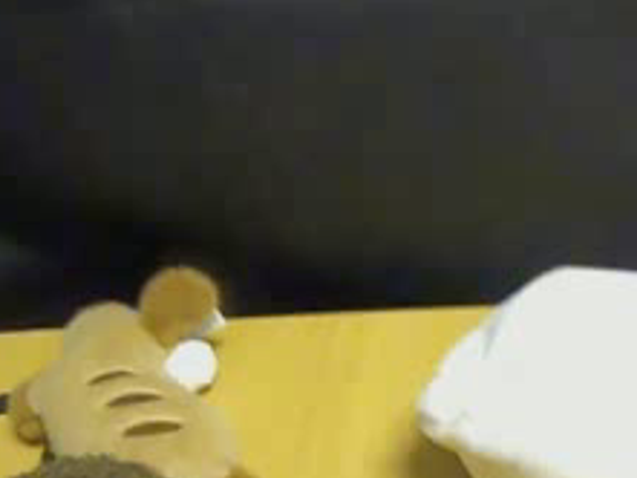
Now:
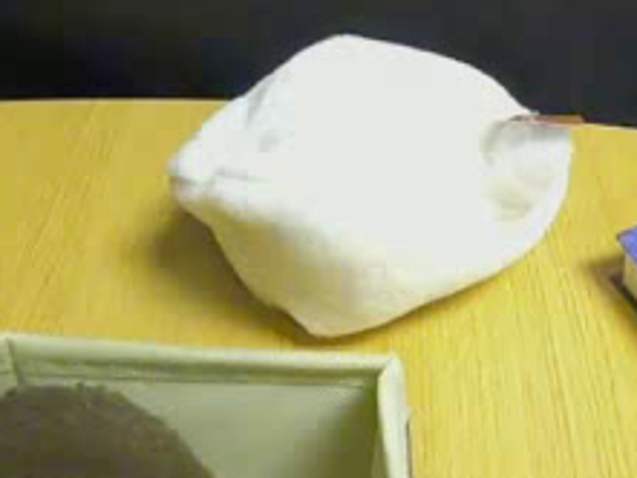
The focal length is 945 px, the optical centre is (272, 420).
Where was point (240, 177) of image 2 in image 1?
[480, 419]
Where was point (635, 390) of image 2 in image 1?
out of view
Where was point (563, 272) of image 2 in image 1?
out of view
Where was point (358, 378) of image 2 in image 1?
out of view
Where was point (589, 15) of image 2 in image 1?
out of view
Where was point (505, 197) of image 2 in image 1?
out of view
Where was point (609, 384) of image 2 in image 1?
out of view
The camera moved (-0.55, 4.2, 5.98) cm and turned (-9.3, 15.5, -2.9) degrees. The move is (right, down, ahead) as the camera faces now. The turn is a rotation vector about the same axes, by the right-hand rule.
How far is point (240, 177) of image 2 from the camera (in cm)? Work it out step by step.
Same point in image 1: (480, 419)
Lens distortion: too large to triangulate
Depth by eye ≈ 38.4 cm
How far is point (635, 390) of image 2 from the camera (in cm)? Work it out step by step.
Same point in image 1: out of view, so can't triangulate
Depth by eye ≈ 43.2 cm
